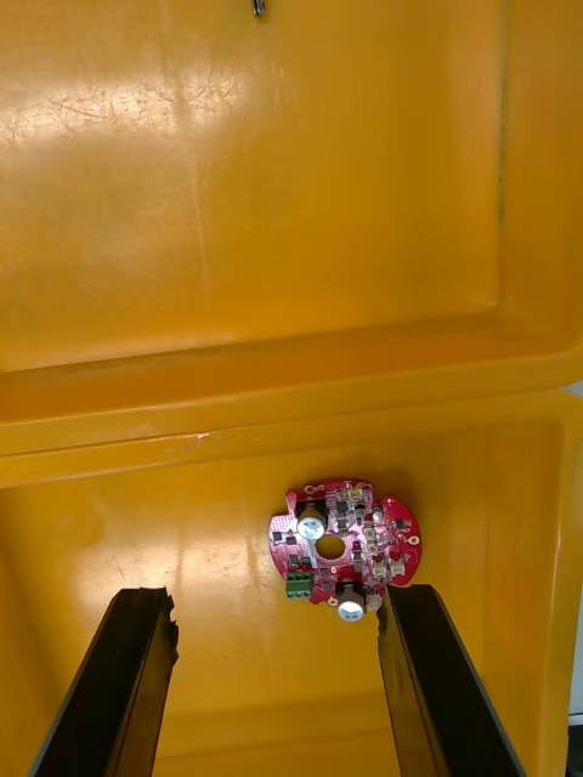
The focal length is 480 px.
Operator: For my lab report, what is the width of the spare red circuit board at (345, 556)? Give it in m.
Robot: 0.092
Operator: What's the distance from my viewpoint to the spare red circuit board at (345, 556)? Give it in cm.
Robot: 29.1
